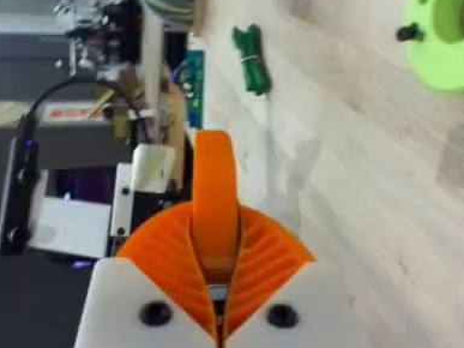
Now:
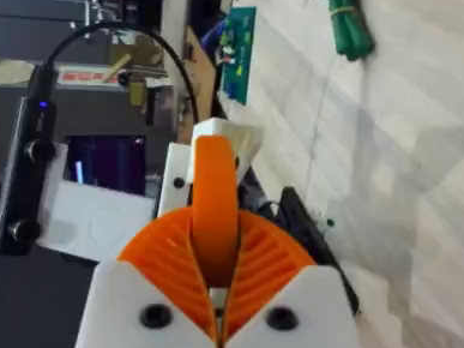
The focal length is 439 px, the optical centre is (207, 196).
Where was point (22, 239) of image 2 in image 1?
[17, 240]
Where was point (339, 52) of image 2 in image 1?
[248, 89]
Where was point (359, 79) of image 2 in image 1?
[265, 108]
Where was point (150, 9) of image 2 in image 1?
[132, 45]
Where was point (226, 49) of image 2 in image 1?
[185, 85]
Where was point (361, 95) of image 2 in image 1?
[267, 120]
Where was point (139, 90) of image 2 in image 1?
[122, 123]
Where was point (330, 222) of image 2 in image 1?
hidden
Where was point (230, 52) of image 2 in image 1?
[188, 87]
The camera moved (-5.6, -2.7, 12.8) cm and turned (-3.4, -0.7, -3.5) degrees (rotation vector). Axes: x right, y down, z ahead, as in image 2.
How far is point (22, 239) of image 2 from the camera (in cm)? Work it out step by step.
Match in image 1: (17, 240)
Lens distortion: small
Corrected for the turn = (17, 240) rotated by (3.4, 0.7, 3.5) degrees = (22, 202)
Shift in y = 202 - 239 = -37 px
Pixels from centre = 202 - 196 = 6 px
Depth = (focal length · move down - pixels from centre · move ahead) / shift = (439 · (-2.7) - 6 · 12.8) / (-37) = (-1185.3 - 76.8) / (-37) = -1262.1 / (-37) = 34.1 cm
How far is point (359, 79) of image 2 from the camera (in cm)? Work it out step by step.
Match in image 1: (265, 108)
Lens distortion: small
Corrected for the turn = (265, 108) rotated by (3.4, 0.7, 3.5) degrees = (277, 84)
Shift in x = 277 - 359 = -82 px
Pixels from centre = 277 - 207 = 70 px
Depth = (focal length · move right - pixels from centre · move ahead) / shift = (439 · (-5.6) - 70 · 12.8) / (-82) = (-2458.4 - 896) / (-82) = -3354.4 / (-82) = 40.9 cm
